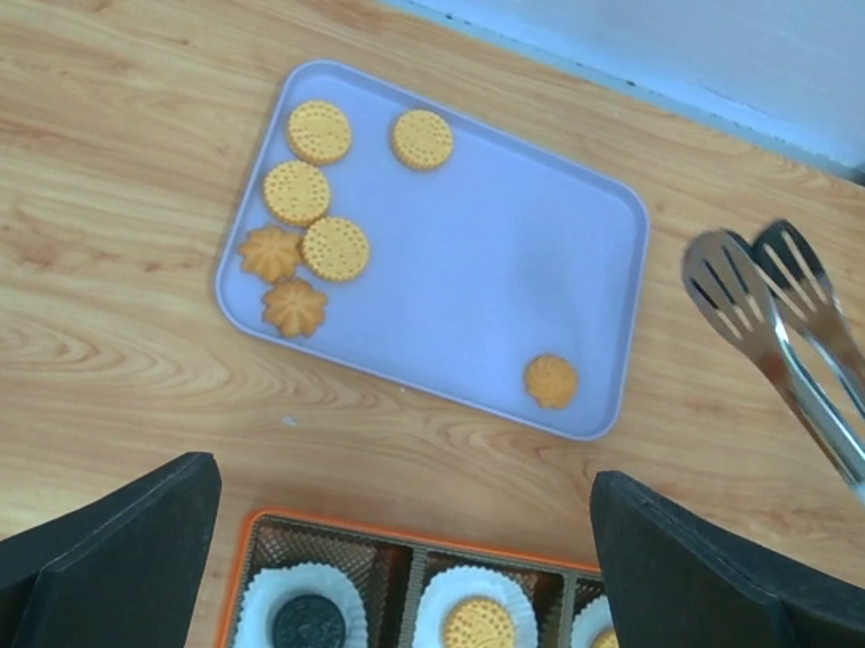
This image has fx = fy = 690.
**My fingers vs the golden cookie at (296, 190): how far apart, left to right?**
Left: 0.082 m

**teleop check: sideways distance from claw to the lilac tray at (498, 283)?**
Right: 0.066 m

**what's the forward distance to the lilac tray from the fingertips along the gripper's axis**
0.318 m

**Compute the depth of the golden cookie at (296, 190) in camera coordinates.**
0.482 m

